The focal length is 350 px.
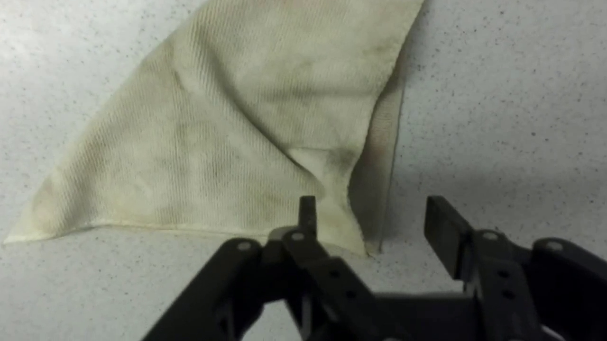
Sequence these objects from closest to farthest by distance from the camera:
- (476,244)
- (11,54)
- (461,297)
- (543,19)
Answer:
(461,297), (476,244), (543,19), (11,54)

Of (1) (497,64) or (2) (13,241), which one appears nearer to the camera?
(1) (497,64)

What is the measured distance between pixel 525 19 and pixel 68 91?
0.295 m

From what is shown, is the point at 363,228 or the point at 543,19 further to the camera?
the point at 363,228

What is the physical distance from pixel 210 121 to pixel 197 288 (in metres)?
0.154

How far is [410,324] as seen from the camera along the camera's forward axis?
0.282 ft

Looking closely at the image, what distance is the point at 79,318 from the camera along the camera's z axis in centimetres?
30.4

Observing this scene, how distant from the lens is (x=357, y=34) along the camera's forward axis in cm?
21.0

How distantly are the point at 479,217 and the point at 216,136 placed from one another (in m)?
0.197

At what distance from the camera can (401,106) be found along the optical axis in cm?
22.8

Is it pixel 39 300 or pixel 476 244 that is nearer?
pixel 476 244

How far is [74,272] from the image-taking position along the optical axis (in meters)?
0.287

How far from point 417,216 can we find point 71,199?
0.851ft

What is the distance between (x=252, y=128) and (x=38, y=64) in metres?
0.148

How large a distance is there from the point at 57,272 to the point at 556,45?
399 millimetres

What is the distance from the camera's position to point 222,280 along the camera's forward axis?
3.93 inches

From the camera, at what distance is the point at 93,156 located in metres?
0.249

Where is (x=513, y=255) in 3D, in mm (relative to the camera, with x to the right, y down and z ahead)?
(70, 28, 116)

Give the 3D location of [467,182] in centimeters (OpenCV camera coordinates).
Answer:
(11.4, 0.8, 24.4)

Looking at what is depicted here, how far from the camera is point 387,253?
10.51 inches

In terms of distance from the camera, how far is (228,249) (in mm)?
114

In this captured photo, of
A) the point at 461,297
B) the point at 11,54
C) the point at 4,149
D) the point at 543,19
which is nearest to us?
the point at 461,297

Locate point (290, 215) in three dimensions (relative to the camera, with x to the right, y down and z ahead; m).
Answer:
(-0.010, 0.033, 0.260)
